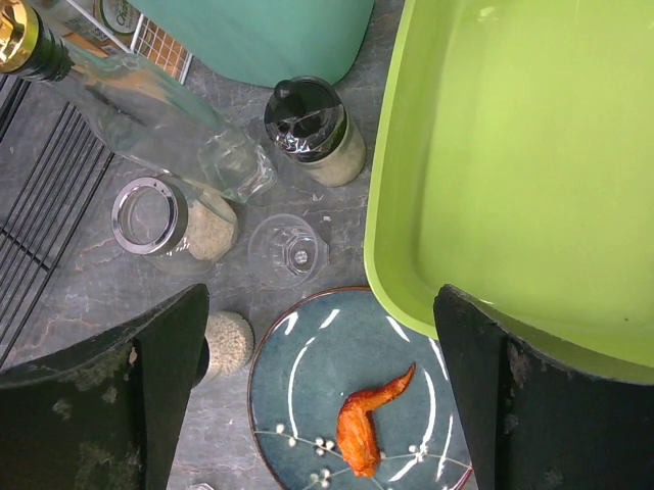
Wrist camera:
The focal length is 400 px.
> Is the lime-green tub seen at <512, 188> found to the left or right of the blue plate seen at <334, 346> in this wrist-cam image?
Right.
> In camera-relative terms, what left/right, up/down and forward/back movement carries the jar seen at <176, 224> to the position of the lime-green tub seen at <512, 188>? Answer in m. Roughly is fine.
0.29 m to the right, 0.03 m up, 0.03 m forward.
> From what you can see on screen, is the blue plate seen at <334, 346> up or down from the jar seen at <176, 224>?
Down.
